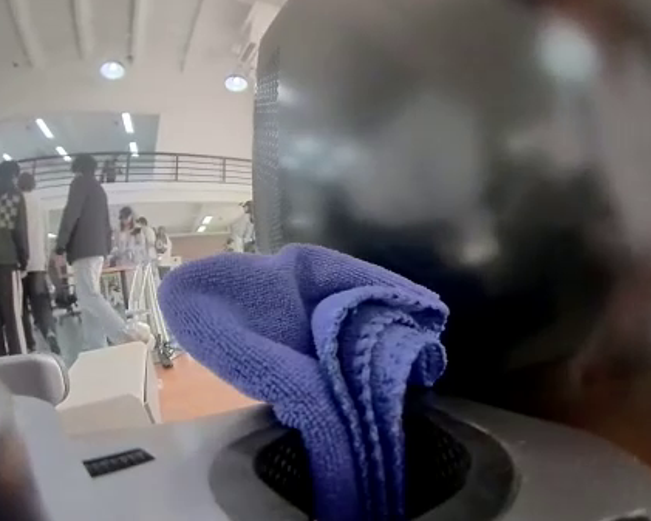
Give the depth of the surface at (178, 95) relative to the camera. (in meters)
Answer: 4.82 meters or so.
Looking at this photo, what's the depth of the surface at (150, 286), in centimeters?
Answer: Around 55 centimeters.
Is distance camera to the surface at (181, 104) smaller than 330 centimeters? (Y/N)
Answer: N.
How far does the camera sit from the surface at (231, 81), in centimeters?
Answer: The depth is 463 centimeters.
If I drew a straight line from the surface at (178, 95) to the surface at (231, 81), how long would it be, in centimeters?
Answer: Estimated: 146 centimeters.
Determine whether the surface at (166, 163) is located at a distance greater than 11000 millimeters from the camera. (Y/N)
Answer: N.
